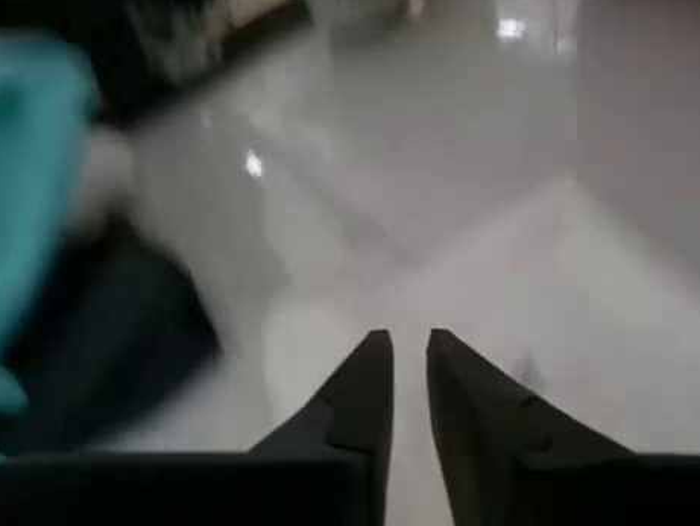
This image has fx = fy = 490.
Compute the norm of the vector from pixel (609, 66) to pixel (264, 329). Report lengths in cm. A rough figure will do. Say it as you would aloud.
Twenty-five centimetres.
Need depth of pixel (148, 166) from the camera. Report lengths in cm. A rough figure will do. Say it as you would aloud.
Thirty-six centimetres.
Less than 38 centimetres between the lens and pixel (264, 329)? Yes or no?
Yes.
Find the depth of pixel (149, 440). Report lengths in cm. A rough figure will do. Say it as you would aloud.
Twenty-one centimetres.
